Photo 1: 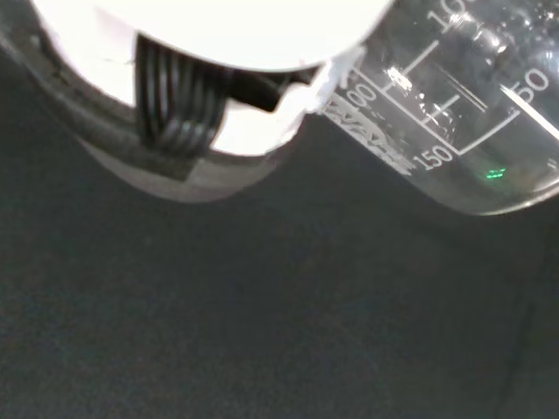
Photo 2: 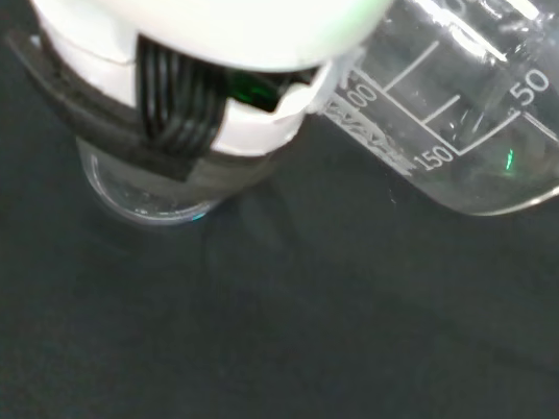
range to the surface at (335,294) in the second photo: 28 centimeters
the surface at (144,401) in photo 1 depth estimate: 25 centimeters
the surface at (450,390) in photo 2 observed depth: 28 centimeters
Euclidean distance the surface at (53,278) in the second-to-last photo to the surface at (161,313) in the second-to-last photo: 4 centimeters
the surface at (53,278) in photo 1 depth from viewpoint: 24 centimeters
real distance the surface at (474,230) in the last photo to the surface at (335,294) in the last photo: 8 centimeters
